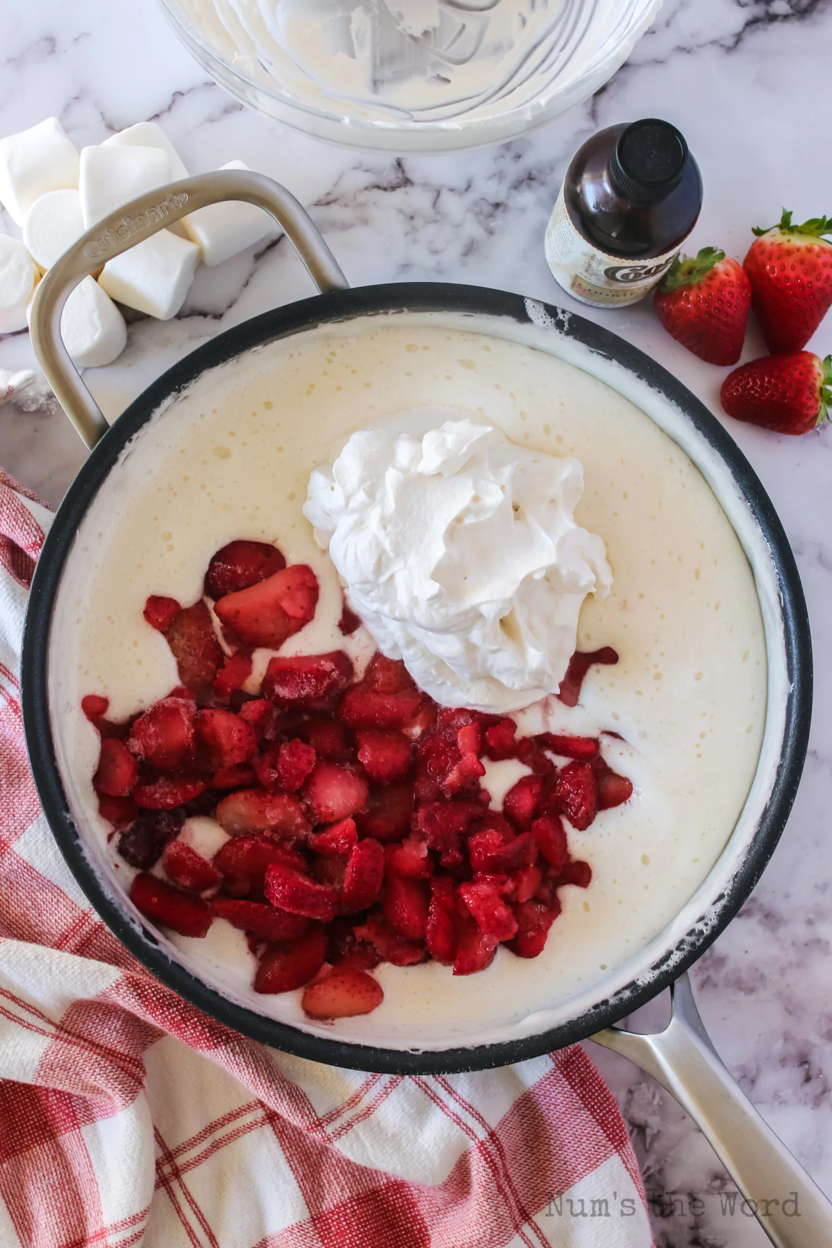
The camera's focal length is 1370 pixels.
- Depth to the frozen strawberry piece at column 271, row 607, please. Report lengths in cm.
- Estimated at 45.8 centimeters.
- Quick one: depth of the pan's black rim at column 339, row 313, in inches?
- Somewhere near 17.8 inches.
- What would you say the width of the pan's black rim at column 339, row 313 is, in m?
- Somewhere near 0.258 meters.
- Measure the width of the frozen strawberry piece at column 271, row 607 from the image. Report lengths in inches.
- Best guess: 0.8 inches.
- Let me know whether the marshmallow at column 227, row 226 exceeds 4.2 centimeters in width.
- No
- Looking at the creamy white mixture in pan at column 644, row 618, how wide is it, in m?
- I'd estimate 0.244 meters.
